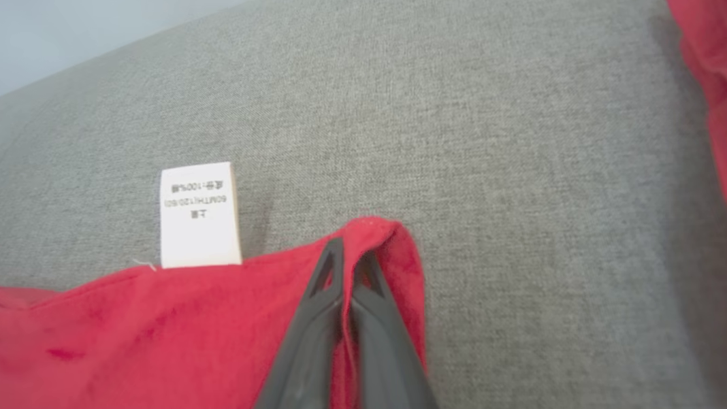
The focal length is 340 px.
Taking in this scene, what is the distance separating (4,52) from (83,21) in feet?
0.52

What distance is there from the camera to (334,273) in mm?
85

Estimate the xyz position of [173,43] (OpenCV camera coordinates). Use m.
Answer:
(-0.140, -0.118, 0.251)

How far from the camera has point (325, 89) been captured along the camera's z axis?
15.9 cm

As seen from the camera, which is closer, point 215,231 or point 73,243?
point 215,231

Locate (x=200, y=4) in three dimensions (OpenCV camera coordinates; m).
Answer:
(-0.194, -0.238, 0.411)

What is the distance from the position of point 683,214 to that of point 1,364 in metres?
0.24

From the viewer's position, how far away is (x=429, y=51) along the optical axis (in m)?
0.15

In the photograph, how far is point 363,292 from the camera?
7.8cm

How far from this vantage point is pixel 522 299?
0.291 feet

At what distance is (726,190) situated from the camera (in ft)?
0.23

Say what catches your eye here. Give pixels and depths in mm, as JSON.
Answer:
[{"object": "red hem", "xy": [373, 239], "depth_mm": 94}]

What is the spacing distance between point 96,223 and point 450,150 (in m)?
0.16

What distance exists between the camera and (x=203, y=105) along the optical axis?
0.597ft

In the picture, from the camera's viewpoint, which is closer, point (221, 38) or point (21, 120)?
point (221, 38)

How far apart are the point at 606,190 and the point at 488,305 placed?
49 mm

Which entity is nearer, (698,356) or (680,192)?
(698,356)

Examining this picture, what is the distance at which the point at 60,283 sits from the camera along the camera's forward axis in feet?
0.46
